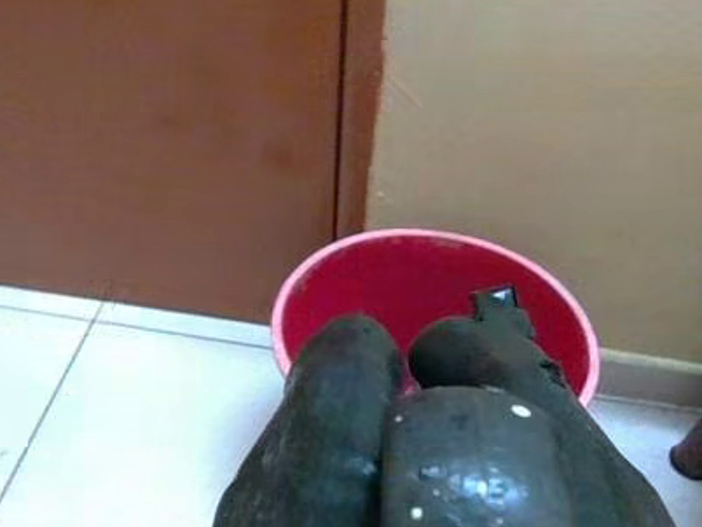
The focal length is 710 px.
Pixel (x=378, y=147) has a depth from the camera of 30.3 inches.
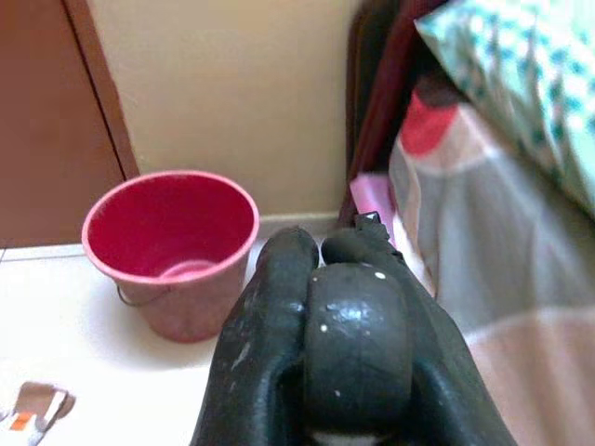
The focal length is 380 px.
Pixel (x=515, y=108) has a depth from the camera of 15.8 inches.
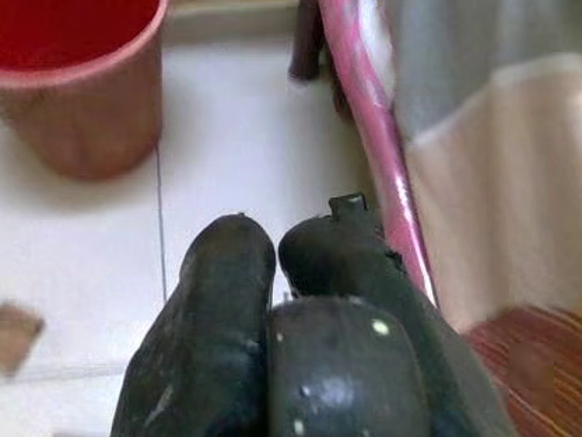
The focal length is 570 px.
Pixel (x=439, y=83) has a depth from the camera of 18.7 inches.
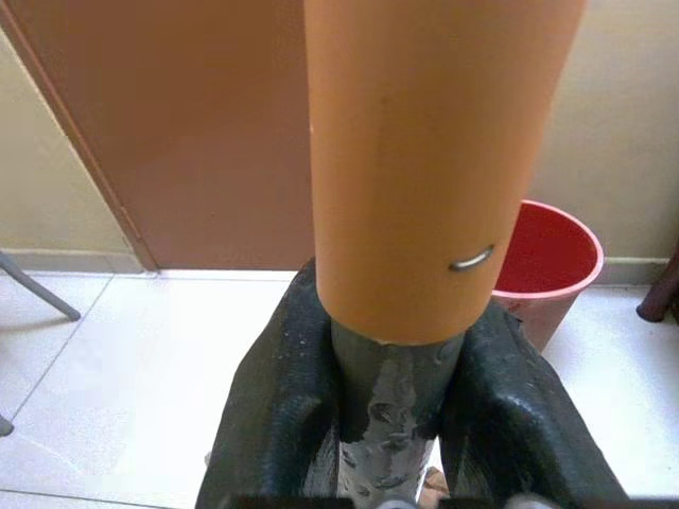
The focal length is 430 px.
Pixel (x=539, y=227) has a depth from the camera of 33.9 inches.
